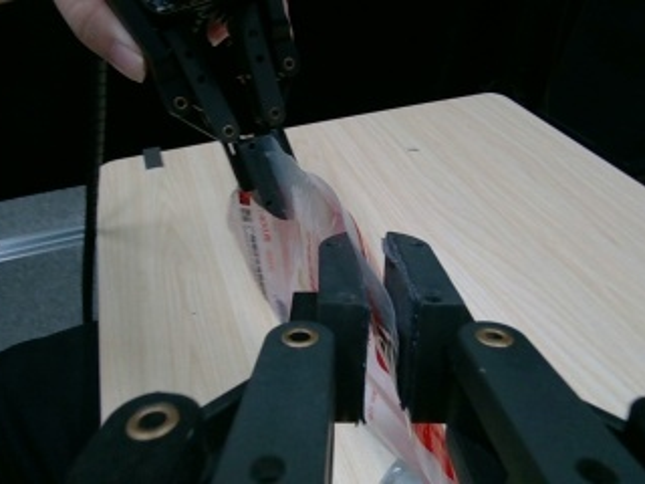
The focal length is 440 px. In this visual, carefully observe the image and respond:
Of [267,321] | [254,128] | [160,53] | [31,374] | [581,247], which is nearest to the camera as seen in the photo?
[160,53]

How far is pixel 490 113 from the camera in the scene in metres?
0.632

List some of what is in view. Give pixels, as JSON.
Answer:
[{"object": "packet", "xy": [309, 226]}]

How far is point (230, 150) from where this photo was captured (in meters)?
0.195

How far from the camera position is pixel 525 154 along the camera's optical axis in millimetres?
552

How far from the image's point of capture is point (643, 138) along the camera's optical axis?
54.47 inches

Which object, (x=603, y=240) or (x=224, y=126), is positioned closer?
(x=224, y=126)

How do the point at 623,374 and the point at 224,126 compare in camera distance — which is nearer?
the point at 224,126

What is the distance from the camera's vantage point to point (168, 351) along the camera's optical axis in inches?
13.54

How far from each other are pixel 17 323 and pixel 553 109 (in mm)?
1696

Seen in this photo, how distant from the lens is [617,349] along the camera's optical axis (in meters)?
0.343

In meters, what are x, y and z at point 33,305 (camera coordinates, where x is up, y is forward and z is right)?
(-0.164, 1.139, -0.746)

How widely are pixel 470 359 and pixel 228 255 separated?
37.5 centimetres

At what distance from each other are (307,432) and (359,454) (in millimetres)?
263

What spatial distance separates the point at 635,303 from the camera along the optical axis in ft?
1.239

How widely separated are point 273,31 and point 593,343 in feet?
1.102

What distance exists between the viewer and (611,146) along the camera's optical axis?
4.553 ft

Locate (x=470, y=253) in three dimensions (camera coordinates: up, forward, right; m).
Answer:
(-0.011, 0.423, 0.144)
